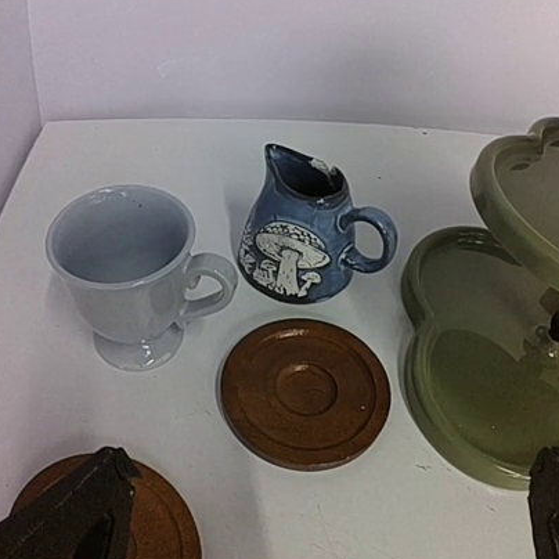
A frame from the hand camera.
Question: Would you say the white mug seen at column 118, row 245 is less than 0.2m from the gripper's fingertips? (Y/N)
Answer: N

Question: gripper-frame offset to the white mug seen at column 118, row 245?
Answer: 0.140m to the left / 0.039m down / 0.196m forward

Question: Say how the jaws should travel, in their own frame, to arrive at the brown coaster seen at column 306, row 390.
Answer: 0.018m to the left / 0.127m down / 0.163m forward

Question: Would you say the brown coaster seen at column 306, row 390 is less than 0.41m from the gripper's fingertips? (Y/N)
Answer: Y

